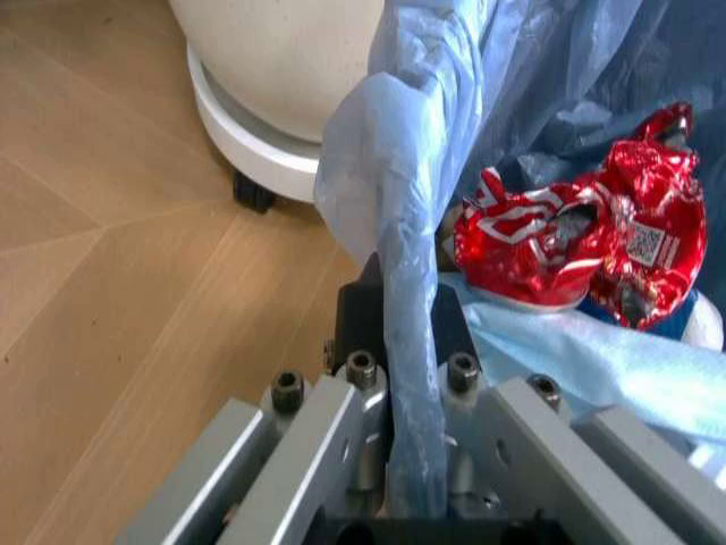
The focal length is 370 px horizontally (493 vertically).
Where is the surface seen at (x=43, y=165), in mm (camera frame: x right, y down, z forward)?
(-453, -116, 519)

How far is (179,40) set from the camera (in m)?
0.643

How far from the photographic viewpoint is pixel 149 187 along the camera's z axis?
0.524m

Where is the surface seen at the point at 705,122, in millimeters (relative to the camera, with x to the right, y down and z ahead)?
(159, -52, 168)

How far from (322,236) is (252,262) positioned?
102 mm

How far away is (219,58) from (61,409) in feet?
1.110

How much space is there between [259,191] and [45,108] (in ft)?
1.204

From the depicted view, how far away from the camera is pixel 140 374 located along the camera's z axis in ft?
1.408

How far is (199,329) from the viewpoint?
17.96 inches

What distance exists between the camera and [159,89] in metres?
0.596

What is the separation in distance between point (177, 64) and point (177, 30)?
0.227 feet

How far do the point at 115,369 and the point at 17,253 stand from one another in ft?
0.615

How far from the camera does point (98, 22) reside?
2.089 ft

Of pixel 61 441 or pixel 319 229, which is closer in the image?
pixel 61 441

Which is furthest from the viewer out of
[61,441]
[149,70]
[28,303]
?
[149,70]

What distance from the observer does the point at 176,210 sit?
1.690ft

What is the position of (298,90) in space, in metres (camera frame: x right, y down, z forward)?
(-0.061, -0.137, 0.366)

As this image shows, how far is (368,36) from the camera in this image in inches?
12.63

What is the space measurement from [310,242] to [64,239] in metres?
0.323

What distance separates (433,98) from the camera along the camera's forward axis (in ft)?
0.378

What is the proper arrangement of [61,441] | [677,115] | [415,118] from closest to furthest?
1. [415,118]
2. [677,115]
3. [61,441]

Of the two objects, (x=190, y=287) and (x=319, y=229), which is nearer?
(x=190, y=287)

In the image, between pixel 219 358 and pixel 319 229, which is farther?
pixel 319 229
